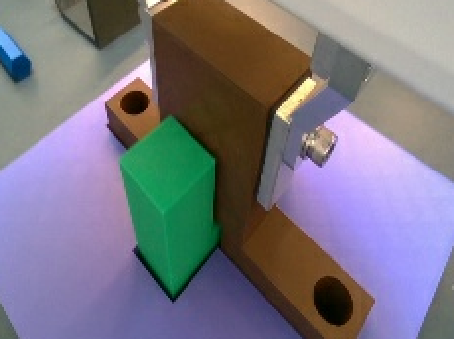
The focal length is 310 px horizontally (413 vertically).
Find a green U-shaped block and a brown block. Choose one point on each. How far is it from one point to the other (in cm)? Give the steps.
Green U-shaped block: at (168, 176), depth ≈ 12.6 cm
Brown block: at (133, 113), depth ≈ 22.8 cm
Offset in the image plane ≈ 5.4 cm
Depth offset = 22.8 - 12.6 = 10.2 cm
Distance = √(offset in the image plane² + depth offset²) = √(5.4² + 10.2²) = 11.5 cm
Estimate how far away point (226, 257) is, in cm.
17.2
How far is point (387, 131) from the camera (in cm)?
29.3
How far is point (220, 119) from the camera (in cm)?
12.8
